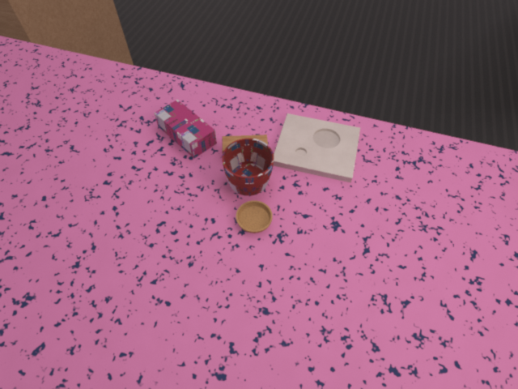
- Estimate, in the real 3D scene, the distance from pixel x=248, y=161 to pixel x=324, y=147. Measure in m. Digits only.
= 0.136
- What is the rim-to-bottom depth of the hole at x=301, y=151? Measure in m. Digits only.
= 0.005
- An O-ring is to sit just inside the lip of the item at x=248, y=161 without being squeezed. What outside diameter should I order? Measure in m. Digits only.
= 0.073
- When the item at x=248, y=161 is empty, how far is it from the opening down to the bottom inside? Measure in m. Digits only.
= 0.052
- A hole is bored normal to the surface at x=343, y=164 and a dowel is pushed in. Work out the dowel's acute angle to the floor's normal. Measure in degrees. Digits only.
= 0
